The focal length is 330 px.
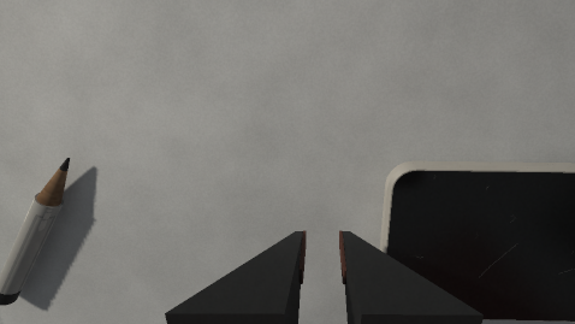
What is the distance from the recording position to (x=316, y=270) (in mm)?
152

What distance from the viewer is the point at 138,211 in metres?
0.153

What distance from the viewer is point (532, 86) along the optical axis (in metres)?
0.119

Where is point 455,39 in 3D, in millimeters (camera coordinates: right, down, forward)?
(61, -44, 118)

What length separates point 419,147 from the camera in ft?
0.428

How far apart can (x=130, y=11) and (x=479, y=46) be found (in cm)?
12.7

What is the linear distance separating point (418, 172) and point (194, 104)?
9.2 cm

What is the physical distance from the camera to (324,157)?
136mm

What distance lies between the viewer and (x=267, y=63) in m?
0.128

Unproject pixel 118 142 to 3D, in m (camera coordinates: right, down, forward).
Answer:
(-0.069, -0.007, 0.144)

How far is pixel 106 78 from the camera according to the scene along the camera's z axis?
0.449 feet

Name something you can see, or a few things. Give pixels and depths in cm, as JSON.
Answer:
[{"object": "pen", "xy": [30, 239], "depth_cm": 15.1}, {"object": "phone", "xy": [552, 237], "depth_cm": 12.6}]

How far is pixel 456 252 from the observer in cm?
13.3
